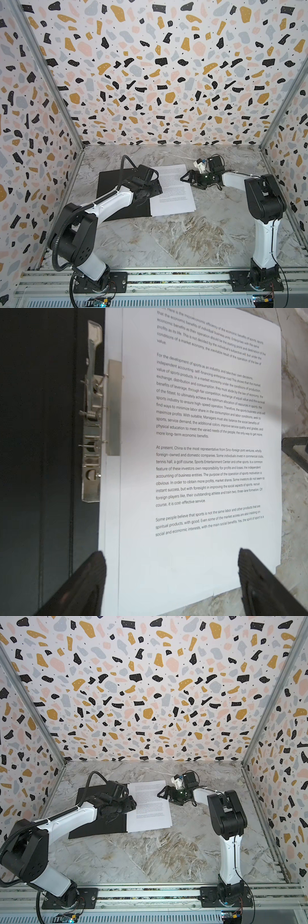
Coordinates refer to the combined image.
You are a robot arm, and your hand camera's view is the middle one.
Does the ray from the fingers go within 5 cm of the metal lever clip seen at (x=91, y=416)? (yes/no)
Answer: no
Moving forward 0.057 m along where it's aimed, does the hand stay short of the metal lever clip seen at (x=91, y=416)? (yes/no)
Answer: yes
